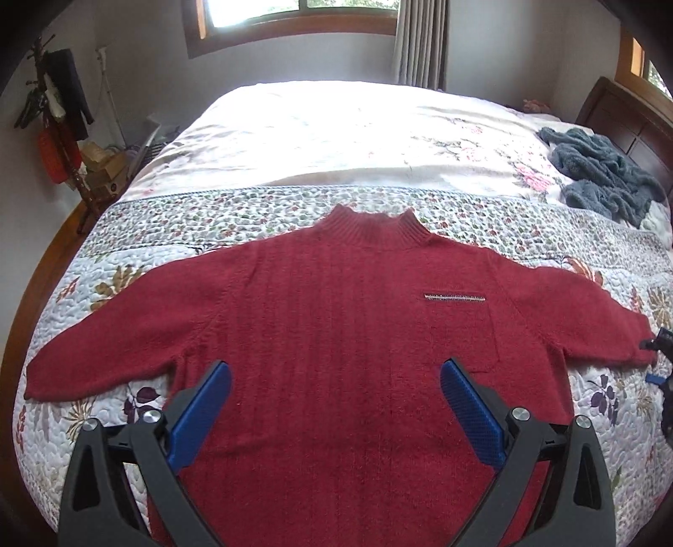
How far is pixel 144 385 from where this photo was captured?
213 millimetres

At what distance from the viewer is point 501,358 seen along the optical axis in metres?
0.239

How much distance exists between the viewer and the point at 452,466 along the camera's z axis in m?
0.180

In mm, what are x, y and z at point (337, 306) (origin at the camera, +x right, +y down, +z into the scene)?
(1, 22, 287)

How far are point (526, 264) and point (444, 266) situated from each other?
0.171m

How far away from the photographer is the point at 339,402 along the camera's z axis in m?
0.220

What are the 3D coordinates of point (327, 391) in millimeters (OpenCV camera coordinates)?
(-8, 98, 226)

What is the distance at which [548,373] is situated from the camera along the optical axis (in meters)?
0.218

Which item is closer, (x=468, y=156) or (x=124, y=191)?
(x=468, y=156)

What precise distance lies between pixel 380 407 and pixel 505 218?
40.6cm

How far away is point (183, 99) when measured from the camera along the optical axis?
129.7cm

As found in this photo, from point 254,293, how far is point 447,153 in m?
0.561

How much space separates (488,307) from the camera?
0.924 ft

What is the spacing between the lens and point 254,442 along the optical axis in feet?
0.631

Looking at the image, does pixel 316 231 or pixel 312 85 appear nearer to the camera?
pixel 316 231

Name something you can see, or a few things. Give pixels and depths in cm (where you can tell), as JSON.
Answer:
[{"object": "red knitted sweater", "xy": [337, 320], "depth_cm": 27.5}, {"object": "wooden headboard", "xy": [623, 114]}, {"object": "coat stand", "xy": [55, 126]}, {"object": "floral quilt", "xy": [236, 211], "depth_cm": 40.7}, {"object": "crumpled blue-grey fuzzy garment", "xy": [606, 173]}]

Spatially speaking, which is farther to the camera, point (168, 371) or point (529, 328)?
point (529, 328)

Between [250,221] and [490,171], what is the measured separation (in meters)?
0.534
